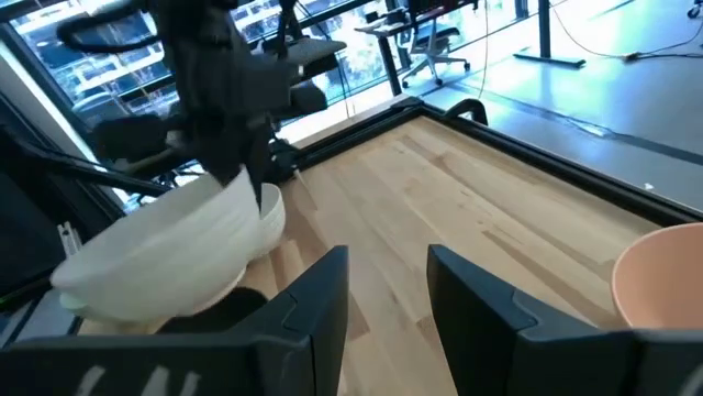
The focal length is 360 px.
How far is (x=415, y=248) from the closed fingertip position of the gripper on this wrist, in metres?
0.37

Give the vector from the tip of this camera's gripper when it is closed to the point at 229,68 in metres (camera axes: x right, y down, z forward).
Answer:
(-0.102, -0.112, 0.145)

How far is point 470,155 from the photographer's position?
605mm

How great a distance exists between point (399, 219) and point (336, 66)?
753 mm

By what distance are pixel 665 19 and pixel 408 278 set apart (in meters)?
3.89

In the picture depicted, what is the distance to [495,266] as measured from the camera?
0.40 meters

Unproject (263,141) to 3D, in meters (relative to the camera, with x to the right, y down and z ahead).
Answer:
(-0.081, -0.050, 0.306)

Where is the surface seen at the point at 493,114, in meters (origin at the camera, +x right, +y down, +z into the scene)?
(0.996, -0.621, 2.600)

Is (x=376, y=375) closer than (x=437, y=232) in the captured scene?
Yes

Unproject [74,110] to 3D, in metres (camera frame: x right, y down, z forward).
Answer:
(-2.491, -0.786, 3.106)

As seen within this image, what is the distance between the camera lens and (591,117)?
84.70 inches

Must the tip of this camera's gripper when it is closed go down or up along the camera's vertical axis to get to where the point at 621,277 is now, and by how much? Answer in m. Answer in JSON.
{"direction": "down", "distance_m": 0.040}

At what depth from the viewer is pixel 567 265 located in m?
0.37

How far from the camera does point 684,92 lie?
2041 mm

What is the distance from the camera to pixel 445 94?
3215 mm

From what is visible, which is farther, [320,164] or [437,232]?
[320,164]

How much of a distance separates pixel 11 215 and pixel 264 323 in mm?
3446

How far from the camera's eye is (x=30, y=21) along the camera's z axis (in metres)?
2.88

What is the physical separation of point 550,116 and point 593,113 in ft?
0.77

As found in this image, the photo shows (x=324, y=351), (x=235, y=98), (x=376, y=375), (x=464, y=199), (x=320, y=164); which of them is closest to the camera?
(x=324, y=351)

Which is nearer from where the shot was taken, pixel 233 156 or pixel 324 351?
pixel 324 351

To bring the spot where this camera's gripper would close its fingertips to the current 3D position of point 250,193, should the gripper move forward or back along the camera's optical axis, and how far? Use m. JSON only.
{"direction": "forward", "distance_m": 0.199}

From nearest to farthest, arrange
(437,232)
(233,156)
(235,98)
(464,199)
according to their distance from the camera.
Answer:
1. (235,98)
2. (233,156)
3. (437,232)
4. (464,199)

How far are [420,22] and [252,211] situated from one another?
2.37 m

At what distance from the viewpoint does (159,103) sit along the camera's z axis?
3406 mm

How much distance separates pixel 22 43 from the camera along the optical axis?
2.89 meters

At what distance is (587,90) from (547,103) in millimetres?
270
